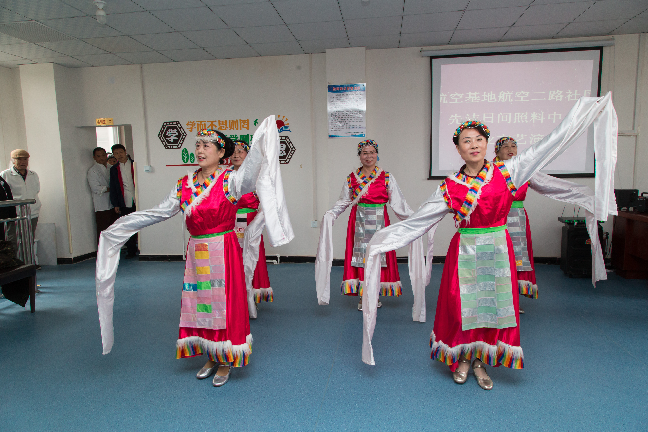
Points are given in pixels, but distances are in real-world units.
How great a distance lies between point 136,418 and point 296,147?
12.9ft

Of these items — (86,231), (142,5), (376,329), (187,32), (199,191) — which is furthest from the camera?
(86,231)

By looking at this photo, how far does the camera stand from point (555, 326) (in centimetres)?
291

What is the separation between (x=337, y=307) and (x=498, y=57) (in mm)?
3880

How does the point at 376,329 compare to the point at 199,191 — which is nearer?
the point at 199,191

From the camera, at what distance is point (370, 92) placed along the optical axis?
494 centimetres

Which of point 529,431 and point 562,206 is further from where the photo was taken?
point 562,206

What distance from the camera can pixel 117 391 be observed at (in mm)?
2184

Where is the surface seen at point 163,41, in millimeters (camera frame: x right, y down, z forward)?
(-2032, -2206, 4500)

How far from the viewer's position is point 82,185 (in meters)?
5.71

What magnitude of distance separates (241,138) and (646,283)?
211 inches

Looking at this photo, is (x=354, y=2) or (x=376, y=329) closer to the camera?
(x=376, y=329)

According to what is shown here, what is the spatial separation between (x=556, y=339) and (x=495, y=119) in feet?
10.1

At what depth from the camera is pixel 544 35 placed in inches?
177

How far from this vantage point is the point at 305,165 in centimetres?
521

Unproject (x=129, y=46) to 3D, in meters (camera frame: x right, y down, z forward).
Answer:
(-2.54, -2.22, 4.65)

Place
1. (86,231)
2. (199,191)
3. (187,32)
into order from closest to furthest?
(199,191) < (187,32) < (86,231)

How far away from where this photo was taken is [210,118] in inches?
210

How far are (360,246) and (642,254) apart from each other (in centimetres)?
318

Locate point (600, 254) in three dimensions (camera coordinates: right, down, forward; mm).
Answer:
(1939, 267, 2496)

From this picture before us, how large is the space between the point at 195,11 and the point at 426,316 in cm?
382

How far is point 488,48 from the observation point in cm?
465

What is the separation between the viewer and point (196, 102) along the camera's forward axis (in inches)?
211
